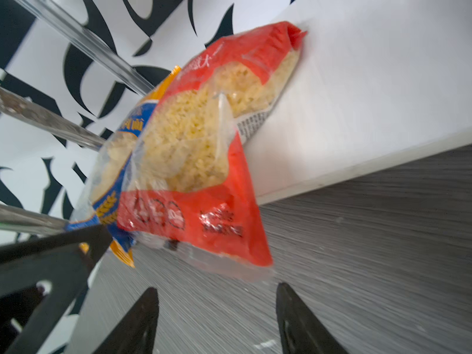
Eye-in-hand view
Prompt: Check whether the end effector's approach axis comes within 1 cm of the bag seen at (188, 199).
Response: no

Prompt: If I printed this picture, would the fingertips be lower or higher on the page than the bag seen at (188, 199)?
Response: lower

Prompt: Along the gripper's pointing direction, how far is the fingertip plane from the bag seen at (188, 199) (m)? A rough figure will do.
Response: 0.06 m

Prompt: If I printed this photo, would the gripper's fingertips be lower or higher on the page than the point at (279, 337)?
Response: higher

